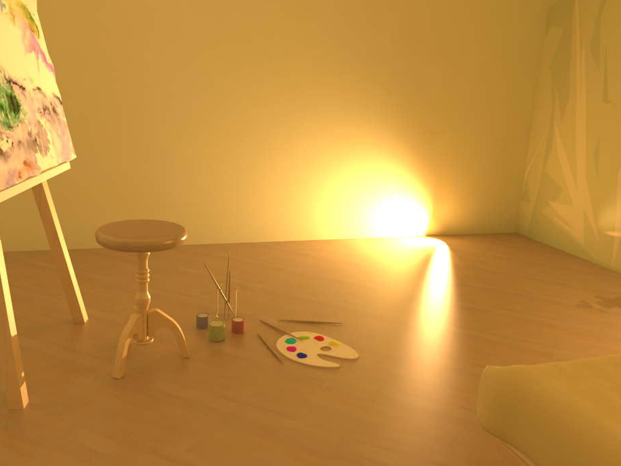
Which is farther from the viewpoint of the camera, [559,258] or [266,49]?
[559,258]

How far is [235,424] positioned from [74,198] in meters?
2.33

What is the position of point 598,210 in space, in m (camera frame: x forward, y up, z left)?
(4.24, 0.16, -2.05)

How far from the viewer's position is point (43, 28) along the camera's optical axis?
3530 millimetres

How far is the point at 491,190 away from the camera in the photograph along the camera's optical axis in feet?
16.0

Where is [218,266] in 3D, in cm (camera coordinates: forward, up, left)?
(373, -21, 57)

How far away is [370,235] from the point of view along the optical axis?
4618 mm

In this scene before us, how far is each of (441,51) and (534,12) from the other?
0.86 m

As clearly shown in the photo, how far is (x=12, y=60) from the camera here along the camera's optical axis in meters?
2.28

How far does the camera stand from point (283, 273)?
3676 millimetres

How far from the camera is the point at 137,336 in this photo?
2.41 metres

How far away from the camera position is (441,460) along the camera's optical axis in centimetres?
193

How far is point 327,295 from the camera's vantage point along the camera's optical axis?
334 cm

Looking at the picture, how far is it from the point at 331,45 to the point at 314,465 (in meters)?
3.03

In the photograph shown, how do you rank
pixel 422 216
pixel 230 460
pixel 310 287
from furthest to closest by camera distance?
pixel 422 216
pixel 310 287
pixel 230 460

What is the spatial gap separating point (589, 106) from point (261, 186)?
7.95 ft

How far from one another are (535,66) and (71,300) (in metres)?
3.85

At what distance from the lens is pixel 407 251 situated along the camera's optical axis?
431 centimetres

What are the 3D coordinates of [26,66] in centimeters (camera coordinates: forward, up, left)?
(240, 66, 114)

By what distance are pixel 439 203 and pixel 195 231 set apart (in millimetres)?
1926

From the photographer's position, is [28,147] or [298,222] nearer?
[28,147]

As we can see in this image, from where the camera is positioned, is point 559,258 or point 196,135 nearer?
point 196,135

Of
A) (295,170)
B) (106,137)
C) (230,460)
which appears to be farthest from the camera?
(295,170)
